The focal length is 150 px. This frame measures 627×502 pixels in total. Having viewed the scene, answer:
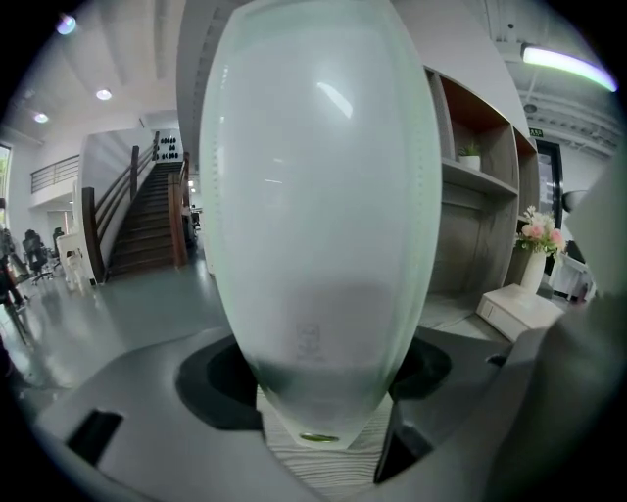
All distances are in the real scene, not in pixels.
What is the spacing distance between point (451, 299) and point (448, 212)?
26.0 centimetres

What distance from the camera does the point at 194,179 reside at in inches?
139.40

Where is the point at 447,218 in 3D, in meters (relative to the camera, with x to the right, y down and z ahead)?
(0.366, -0.088, 0.330)

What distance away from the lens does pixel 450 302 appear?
0.33m

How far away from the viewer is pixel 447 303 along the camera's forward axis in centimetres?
32.9

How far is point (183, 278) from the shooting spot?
54.91 inches

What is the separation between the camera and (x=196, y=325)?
81.7cm

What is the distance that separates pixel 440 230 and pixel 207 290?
1.73 meters

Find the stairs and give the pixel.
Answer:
[148,230]

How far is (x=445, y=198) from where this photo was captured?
1.009 ft

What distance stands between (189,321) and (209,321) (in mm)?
188

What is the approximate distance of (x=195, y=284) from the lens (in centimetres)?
130.5

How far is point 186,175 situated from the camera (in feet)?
8.10

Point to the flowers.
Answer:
[537,230]

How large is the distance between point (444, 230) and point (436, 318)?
239mm

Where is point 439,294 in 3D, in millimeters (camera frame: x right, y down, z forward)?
(387, 143, 377)
